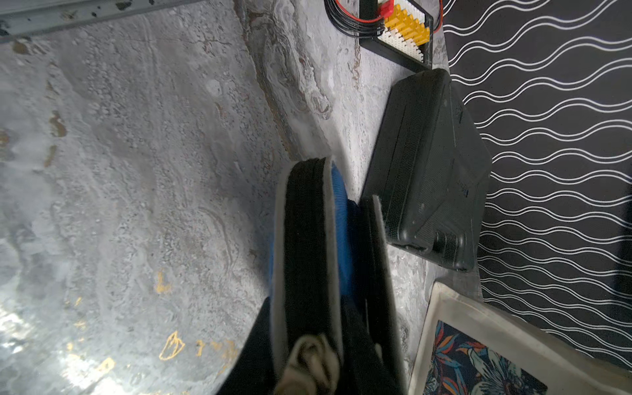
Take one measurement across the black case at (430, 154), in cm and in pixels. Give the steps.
Actual size ≈ 19.5 cm
Opposite edges: (415, 253), (444, 70)
Size in the image = √((444 − 415)² + (253 − 70)²) = 185 px
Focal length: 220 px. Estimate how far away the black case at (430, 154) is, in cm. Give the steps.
Depth = focal length × actual size ÷ size in the image = 220 × 19.5 ÷ 185 = 23.2 cm
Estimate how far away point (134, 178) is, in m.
0.131
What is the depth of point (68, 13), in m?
0.112
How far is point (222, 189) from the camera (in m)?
0.162
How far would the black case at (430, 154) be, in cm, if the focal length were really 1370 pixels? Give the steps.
Depth = focal length × actual size ÷ size in the image = 1370 × 19.5 ÷ 185 = 144.4 cm
